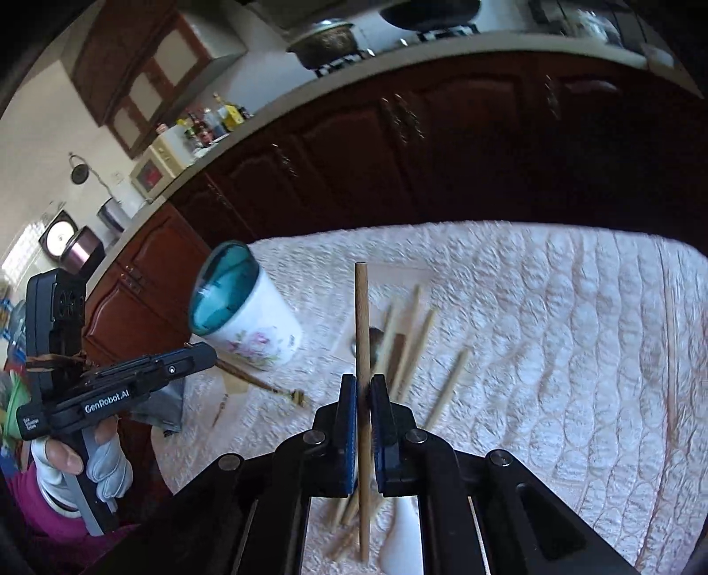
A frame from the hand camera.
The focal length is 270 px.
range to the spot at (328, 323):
35.6 cm
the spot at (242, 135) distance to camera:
71.2 cm
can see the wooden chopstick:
true
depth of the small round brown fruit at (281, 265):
can't see any small round brown fruit
